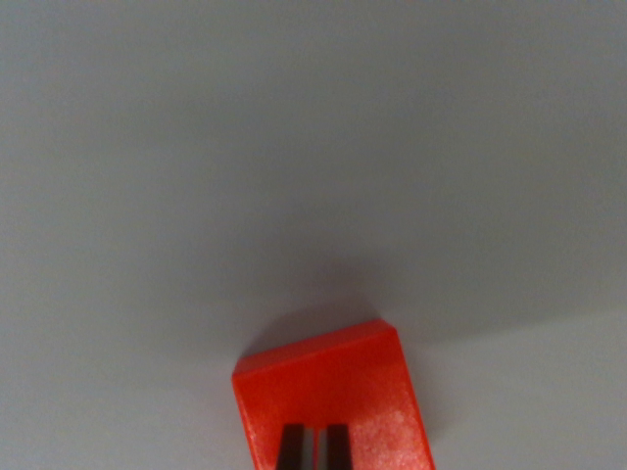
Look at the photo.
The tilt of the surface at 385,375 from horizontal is 1 deg.
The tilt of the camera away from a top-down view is 5 deg.
